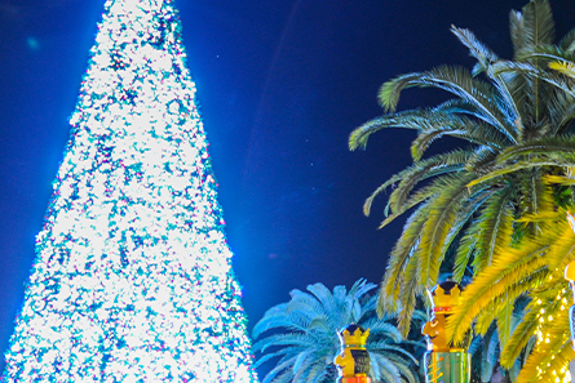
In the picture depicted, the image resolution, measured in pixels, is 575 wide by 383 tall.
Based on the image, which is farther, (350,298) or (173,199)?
(350,298)

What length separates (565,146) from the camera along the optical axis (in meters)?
14.0

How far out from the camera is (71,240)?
65.9ft

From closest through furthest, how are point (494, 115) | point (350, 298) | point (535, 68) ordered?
1. point (535, 68)
2. point (494, 115)
3. point (350, 298)

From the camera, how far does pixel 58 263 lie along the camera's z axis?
20.1m

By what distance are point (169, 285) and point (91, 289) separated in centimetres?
166

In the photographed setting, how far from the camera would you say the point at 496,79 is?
17.9 metres

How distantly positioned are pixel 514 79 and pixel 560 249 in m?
6.35

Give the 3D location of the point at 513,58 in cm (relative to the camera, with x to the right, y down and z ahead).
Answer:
(458, -270, 2087)

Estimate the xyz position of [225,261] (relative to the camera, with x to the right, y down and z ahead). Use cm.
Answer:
(-132, 148, 2053)

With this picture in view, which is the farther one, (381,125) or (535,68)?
(381,125)

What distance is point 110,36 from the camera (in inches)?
818

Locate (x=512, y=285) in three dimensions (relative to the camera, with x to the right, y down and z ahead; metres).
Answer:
(3.14, 1.35, 14.09)

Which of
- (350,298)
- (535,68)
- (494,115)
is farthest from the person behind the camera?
(350,298)

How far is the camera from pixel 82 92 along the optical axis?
20.7m

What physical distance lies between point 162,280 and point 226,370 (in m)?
2.38

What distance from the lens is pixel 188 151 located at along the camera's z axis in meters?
20.6

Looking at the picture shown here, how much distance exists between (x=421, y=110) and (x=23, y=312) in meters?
9.23

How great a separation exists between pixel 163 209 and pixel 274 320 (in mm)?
18291

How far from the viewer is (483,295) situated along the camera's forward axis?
13451mm

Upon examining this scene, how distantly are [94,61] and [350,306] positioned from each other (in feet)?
60.4

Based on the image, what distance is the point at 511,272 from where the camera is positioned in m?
13.3
